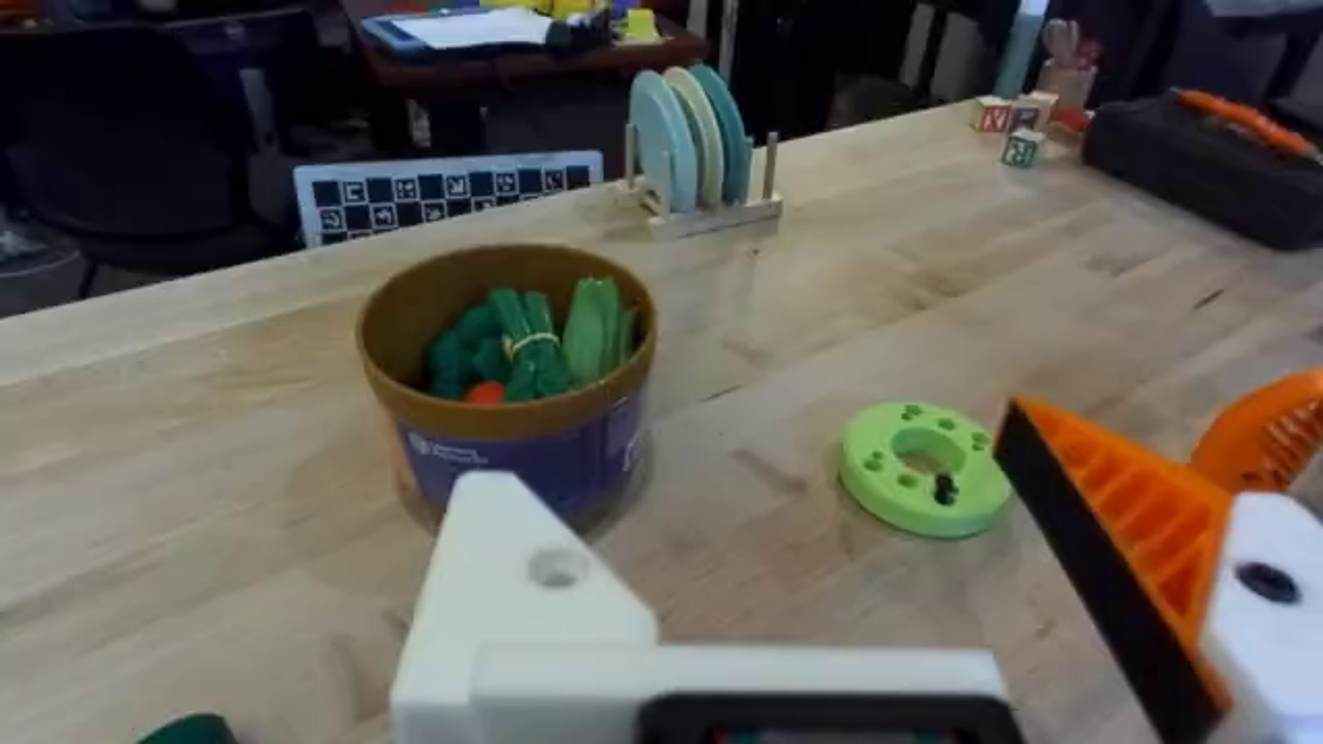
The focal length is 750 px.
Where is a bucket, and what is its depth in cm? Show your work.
Location: (563, 441)
Edges: (363, 369), (644, 387)
Span in the image = √((644 − 363)² + (387 − 369)²) = 282 px
True span ≈ 11.7 cm
Depth = focal length × true span ÷ span in the image = 750 × 11.7 ÷ 282 = 31.1 cm
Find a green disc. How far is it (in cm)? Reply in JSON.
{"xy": [920, 474], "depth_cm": 40.7}
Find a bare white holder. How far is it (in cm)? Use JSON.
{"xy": [672, 226], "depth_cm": 62.7}
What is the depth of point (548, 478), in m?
0.323
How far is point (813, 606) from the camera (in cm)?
34.1
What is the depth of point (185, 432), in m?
0.417
